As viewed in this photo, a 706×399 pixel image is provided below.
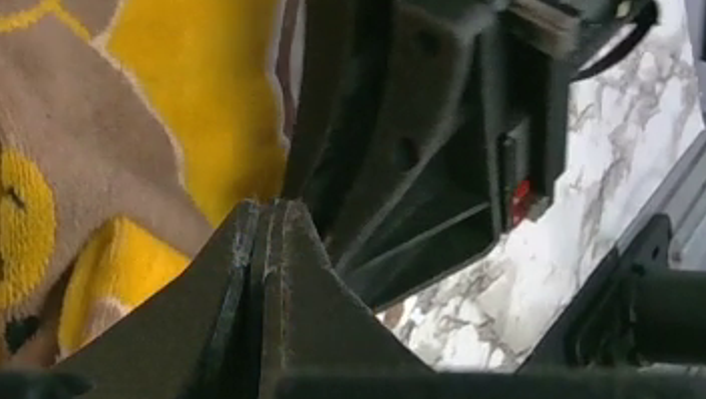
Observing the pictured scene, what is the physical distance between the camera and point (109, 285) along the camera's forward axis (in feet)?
0.72

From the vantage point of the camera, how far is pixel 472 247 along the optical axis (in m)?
0.28

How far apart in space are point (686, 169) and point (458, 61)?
584 millimetres

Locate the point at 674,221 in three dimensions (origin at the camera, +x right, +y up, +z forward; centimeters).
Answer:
(24.9, -1.6, 69.4)

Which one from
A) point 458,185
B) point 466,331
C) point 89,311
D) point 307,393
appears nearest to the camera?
point 307,393

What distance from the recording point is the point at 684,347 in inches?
22.50

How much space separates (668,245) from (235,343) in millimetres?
630

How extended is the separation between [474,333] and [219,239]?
338mm

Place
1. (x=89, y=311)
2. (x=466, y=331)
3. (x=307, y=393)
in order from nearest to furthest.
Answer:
(x=307, y=393), (x=89, y=311), (x=466, y=331)

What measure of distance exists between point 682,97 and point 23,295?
25.39 inches

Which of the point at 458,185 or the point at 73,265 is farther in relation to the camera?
the point at 458,185

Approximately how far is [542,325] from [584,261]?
0.241 feet

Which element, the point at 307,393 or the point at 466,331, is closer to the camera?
the point at 307,393

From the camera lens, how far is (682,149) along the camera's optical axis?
2.420ft

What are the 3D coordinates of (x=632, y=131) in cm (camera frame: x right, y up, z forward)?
(20.3, 5.1, 64.2)

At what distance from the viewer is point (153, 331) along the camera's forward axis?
3.50 inches

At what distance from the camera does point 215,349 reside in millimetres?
85

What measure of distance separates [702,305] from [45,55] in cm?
46.4

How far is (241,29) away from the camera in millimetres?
275

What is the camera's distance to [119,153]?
0.796 feet

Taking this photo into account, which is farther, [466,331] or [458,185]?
[466,331]

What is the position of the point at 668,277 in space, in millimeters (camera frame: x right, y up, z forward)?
(207, -50, 591)

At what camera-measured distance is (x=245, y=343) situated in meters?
0.09
